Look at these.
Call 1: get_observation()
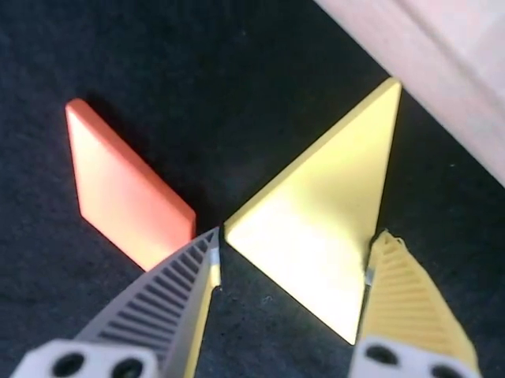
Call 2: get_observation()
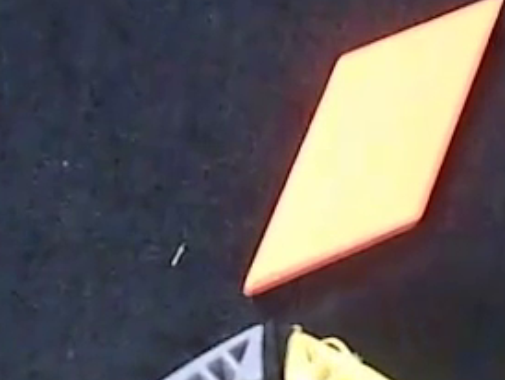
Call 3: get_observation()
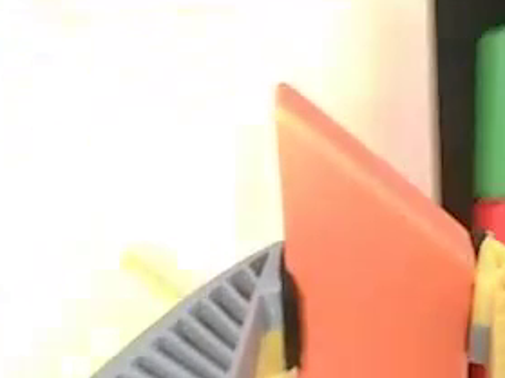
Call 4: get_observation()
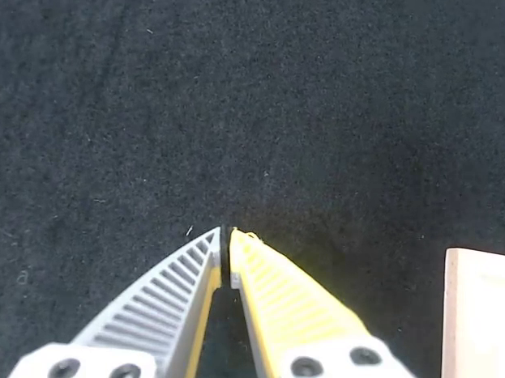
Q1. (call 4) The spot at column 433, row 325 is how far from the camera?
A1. about 16.1 centimetres

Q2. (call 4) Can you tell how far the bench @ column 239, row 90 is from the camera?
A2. about 17.2 centimetres

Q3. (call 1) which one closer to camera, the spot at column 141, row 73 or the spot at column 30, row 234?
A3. the spot at column 141, row 73

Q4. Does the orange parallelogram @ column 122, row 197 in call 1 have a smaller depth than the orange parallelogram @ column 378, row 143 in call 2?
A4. yep

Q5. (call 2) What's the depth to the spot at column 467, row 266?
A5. about 15.7 centimetres

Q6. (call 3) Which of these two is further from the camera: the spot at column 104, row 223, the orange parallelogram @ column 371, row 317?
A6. the spot at column 104, row 223

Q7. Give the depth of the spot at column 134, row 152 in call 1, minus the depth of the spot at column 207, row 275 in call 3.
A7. -5.1 centimetres

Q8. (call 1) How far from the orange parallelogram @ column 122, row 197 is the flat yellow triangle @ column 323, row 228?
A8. about 6.7 centimetres

